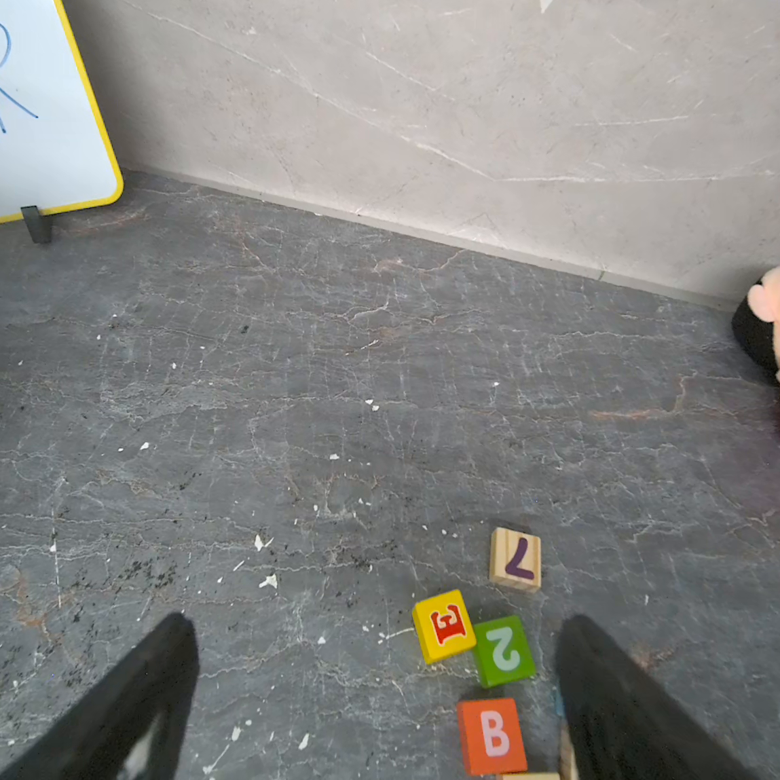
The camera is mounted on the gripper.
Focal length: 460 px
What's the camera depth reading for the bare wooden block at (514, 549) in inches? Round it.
12in
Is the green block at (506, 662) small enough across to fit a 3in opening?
yes
